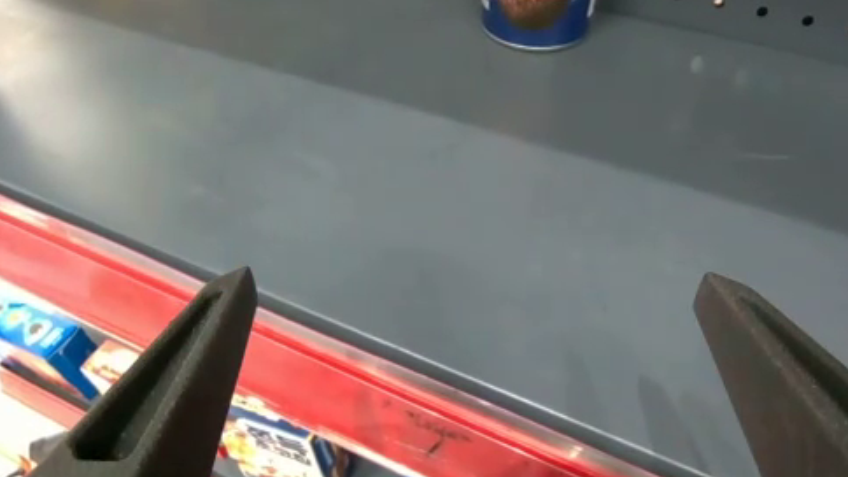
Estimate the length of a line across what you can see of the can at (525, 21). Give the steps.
Physical span: about 6.4 cm
Edges: (484, 21), (589, 21)
Span in pixels = 589 - 484 = 105 px
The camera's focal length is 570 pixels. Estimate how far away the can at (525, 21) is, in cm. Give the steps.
Depth = focal length * physical span / span in pixels = 570 * 6.4 / 105 = 34.7 cm
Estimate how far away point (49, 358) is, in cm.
54.4
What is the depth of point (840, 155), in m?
0.274
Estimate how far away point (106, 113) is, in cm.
30.3
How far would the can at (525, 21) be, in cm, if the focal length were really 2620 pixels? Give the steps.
Depth = focal length * physical span / span in pixels = 2620 * 6.4 / 105 = 159.7 cm
